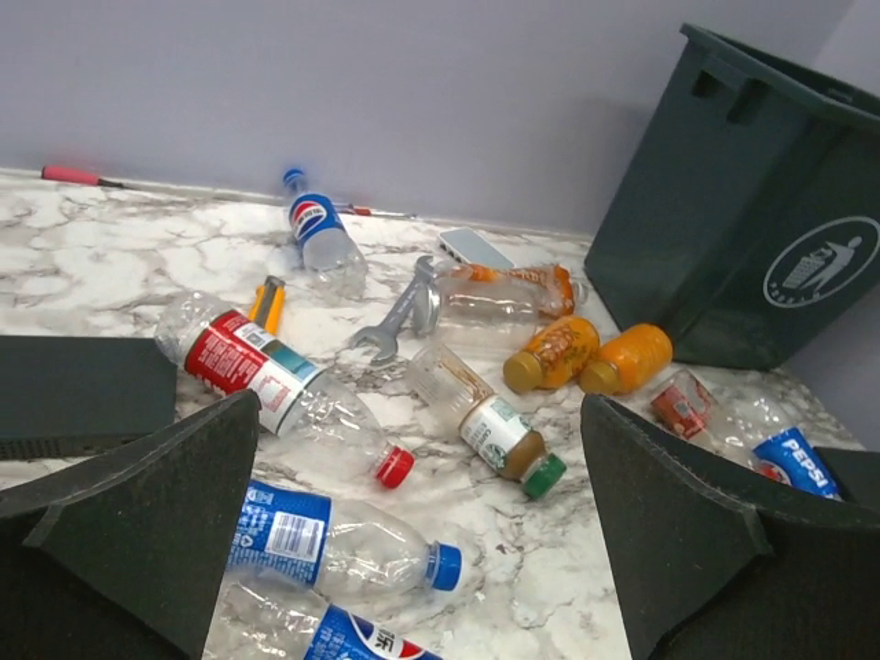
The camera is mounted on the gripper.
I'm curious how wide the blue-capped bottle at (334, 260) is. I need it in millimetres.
53

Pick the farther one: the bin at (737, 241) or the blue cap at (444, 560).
bin

